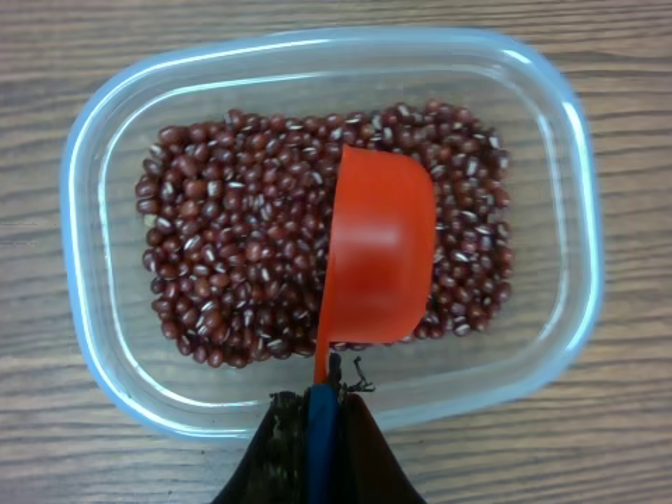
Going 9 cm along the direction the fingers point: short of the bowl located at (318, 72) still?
Yes
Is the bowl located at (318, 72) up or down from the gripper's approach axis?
Up
